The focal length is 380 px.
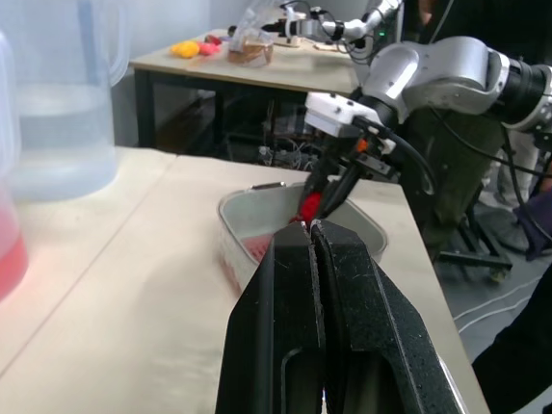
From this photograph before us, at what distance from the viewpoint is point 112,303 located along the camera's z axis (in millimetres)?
371

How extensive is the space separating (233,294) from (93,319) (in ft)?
0.437

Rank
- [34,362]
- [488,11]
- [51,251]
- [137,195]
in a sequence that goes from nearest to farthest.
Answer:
[34,362] < [51,251] < [137,195] < [488,11]

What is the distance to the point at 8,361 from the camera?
30.8 cm

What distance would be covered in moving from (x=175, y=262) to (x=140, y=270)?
1.52 inches

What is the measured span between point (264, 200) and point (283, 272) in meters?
0.373

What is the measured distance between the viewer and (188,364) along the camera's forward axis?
12.46 inches

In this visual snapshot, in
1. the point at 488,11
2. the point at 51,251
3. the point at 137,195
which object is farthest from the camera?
the point at 488,11

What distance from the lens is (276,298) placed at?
0.206ft

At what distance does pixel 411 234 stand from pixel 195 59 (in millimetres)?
1114

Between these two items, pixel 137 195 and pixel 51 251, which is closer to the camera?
pixel 51 251

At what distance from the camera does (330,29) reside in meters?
1.166

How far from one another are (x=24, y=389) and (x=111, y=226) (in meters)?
0.221

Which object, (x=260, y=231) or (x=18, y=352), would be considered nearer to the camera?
(x=18, y=352)

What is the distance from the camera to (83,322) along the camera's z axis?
0.348 meters

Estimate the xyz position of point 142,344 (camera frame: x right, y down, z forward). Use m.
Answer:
(-0.118, 0.121, 0.332)

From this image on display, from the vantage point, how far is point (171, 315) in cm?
36.3

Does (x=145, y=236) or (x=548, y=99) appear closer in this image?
(x=548, y=99)

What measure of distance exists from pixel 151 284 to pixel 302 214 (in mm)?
174

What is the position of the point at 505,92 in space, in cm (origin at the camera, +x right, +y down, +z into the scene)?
(20.4, -10.2, 33.4)

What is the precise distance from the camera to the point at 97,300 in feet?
1.219

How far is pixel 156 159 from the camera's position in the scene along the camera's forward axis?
65.2 centimetres

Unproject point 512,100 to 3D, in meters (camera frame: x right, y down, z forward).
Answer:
(0.212, -0.096, 0.337)
